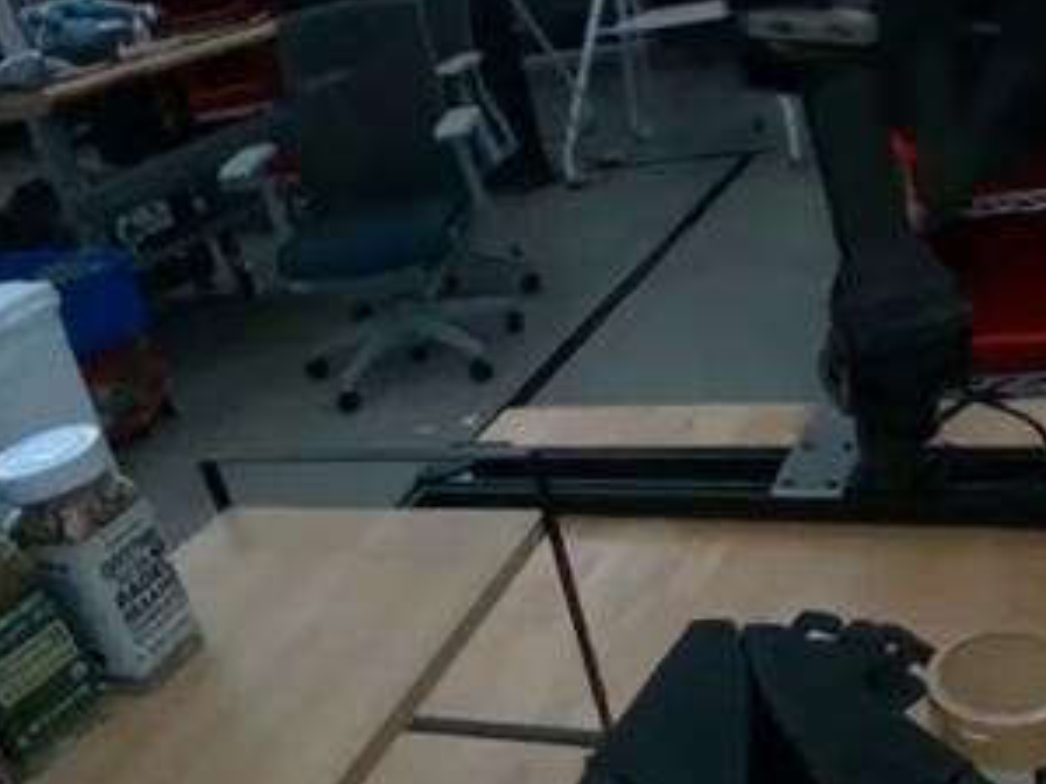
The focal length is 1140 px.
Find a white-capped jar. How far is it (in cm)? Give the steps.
Position in the image: (89, 530)
Opposite edges: (28, 438), (172, 666)
Size in the image = sqrt((172 - 28)^2 + (666 - 438)^2) = 270 px
True size ≈ 11.0 cm
Distance = focal length * true size / size in the image = 1140 * 11.0 / 270 = 46.4 cm
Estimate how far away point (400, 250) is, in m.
3.23
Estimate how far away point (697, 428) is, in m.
0.94
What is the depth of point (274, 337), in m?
4.03
